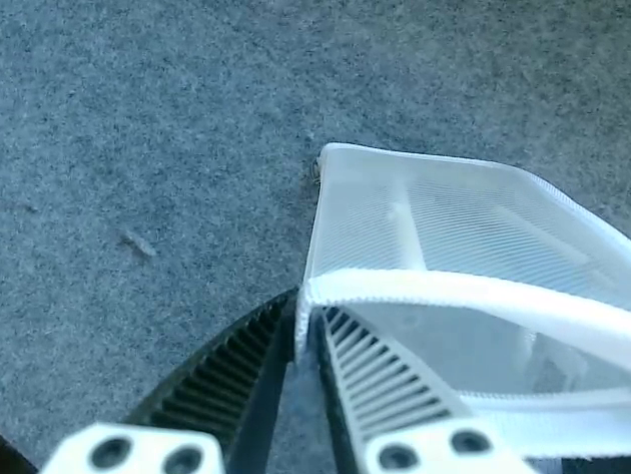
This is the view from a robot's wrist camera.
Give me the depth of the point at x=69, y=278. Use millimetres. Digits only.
302

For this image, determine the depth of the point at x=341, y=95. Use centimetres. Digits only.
31.6

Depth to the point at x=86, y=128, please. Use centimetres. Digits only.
32.1

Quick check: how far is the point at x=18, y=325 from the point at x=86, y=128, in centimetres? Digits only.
14.0

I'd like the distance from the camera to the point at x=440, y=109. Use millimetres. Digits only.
310

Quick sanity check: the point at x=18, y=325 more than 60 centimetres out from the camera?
no

